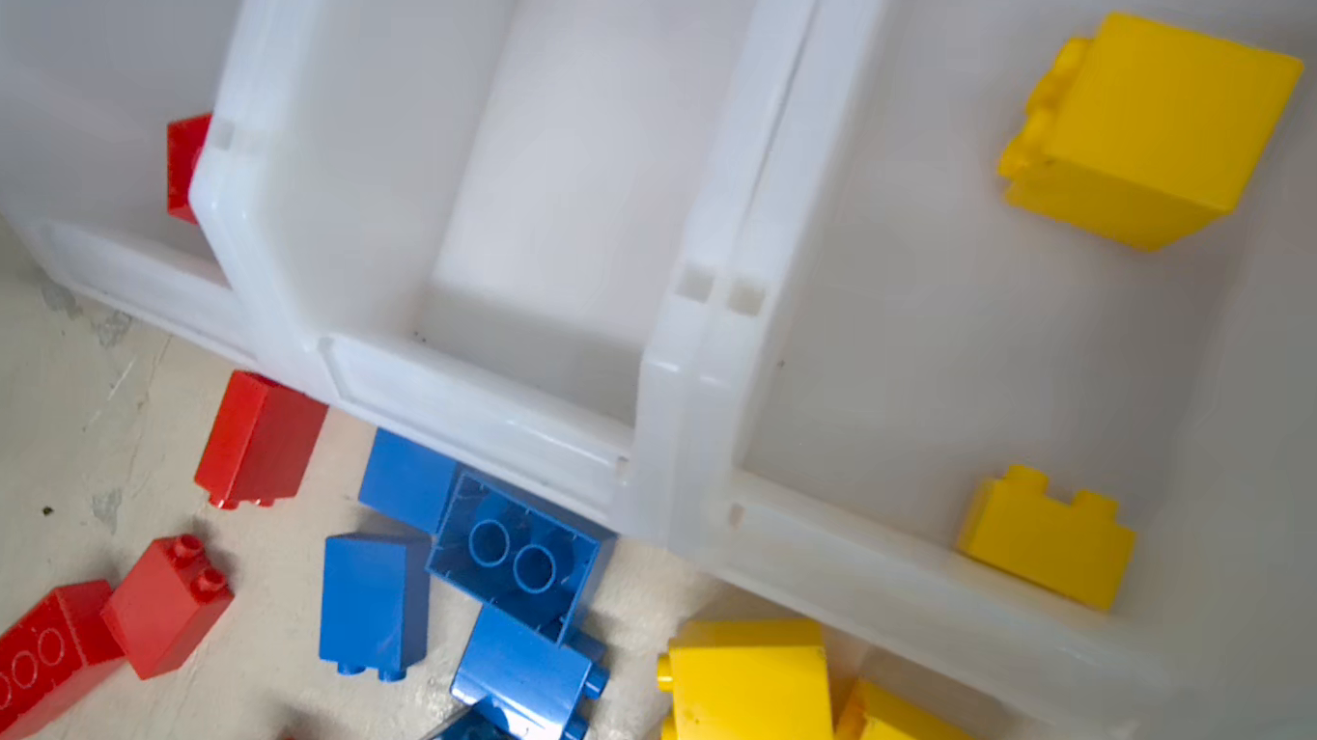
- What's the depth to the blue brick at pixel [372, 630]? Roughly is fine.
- Roughly 0.22 metres from the viewpoint.
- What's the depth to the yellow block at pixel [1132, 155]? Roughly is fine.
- Roughly 0.14 metres from the viewpoint.
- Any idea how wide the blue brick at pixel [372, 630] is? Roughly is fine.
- I'd estimate 0.04 metres.
